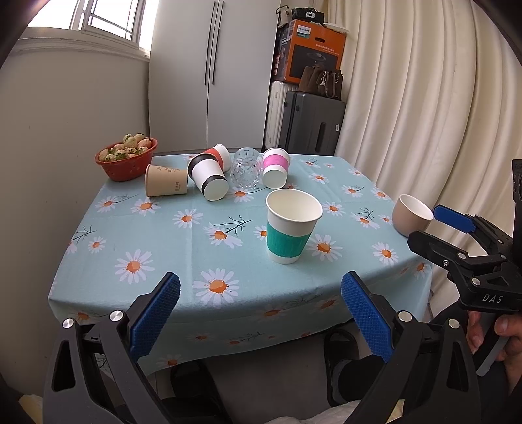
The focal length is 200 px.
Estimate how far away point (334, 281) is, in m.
0.28
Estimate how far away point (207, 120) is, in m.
1.51
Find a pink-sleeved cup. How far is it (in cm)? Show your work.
Pixel: (276, 168)
Edge pixels: (261, 167), (288, 169)
Span in the image = sqrt((288 - 261)**2 + (169 - 167)**2) = 27 px
Physical span ~ 6.3 cm
Depth = focal length * physical span / span in the image = 200 * 6.3 / 27 = 46.7 cm
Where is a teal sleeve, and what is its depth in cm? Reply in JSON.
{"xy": [288, 242], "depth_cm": 26.2}
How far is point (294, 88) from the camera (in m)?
1.27
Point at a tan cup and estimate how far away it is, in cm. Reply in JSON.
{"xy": [166, 180], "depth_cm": 36.6}
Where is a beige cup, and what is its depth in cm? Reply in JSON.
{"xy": [412, 218], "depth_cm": 33.8}
